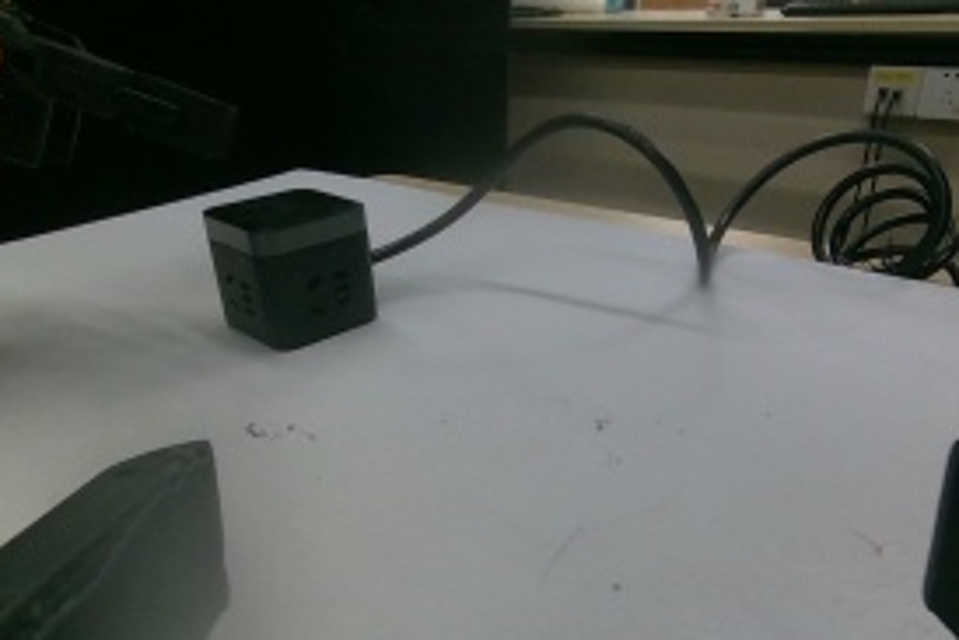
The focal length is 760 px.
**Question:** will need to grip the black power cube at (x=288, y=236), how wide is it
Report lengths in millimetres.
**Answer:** 74

